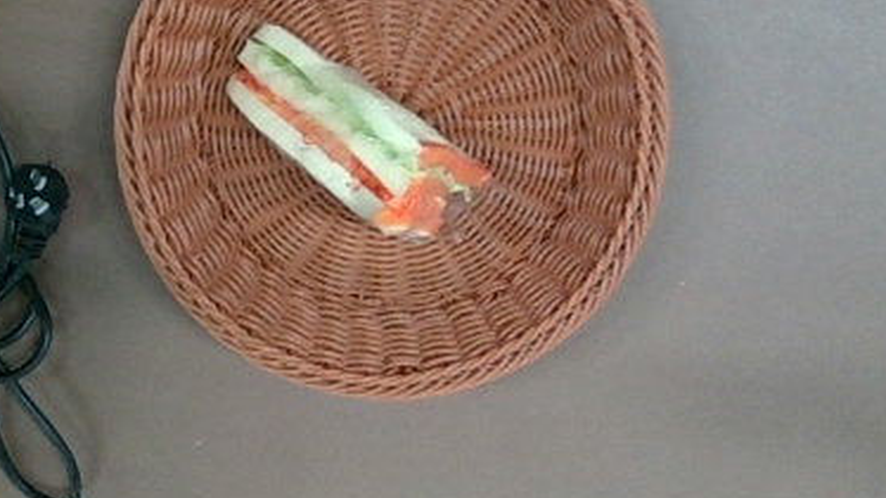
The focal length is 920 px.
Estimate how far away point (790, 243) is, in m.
0.551
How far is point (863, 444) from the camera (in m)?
0.579
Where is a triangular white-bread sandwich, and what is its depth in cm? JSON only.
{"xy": [356, 131], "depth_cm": 43.8}
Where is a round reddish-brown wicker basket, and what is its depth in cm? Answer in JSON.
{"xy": [600, 226], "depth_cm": 51.0}
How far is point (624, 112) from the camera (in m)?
0.493
